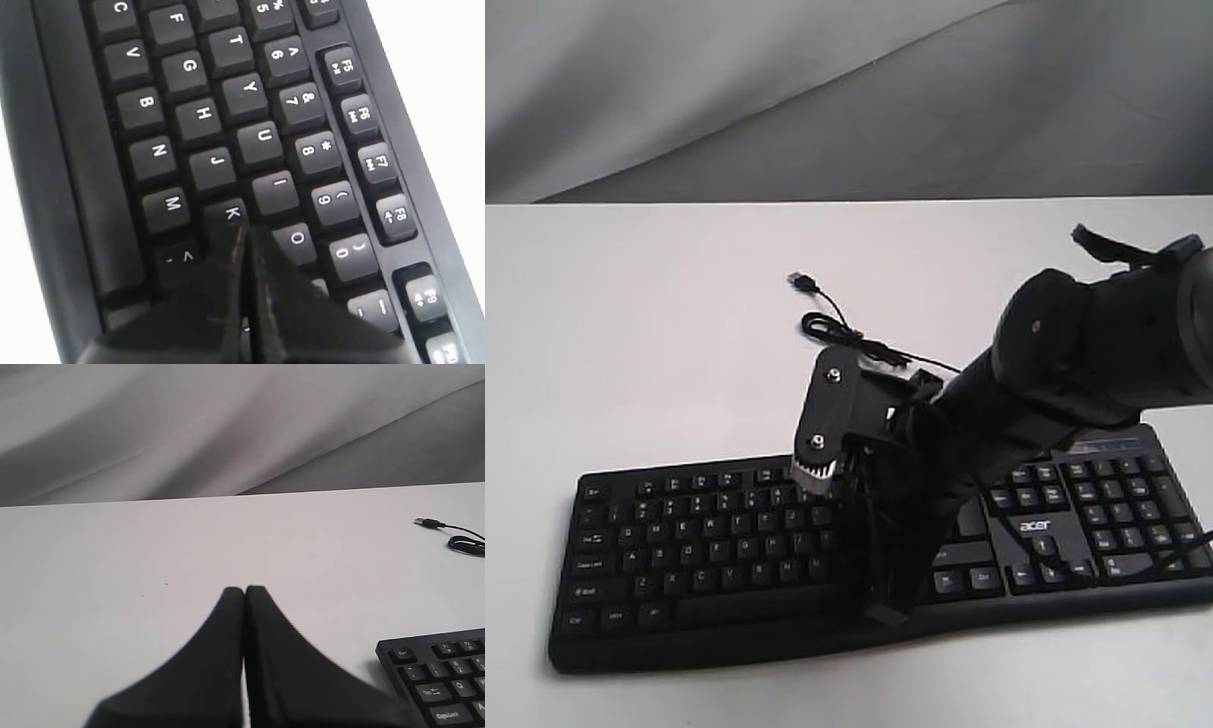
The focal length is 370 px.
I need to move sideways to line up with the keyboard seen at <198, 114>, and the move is 1.7 centimetres left.
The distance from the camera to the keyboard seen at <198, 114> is 13.8 centimetres.
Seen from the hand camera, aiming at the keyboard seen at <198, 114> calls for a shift up.
